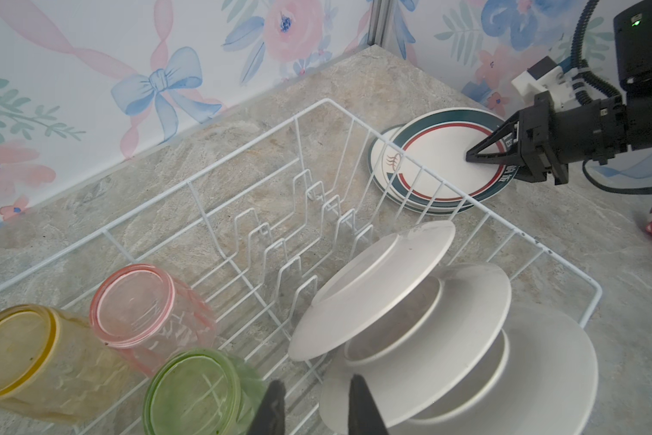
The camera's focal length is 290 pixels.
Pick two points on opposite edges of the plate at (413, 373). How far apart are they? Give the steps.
Physical span ≈ 15.7 cm
Opposite edges: (326, 425), (508, 279)
Span in pixels = √((508 - 326)² + (425 - 279)²) = 233 px
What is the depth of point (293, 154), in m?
0.48
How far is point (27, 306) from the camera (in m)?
0.23
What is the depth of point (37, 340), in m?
0.21
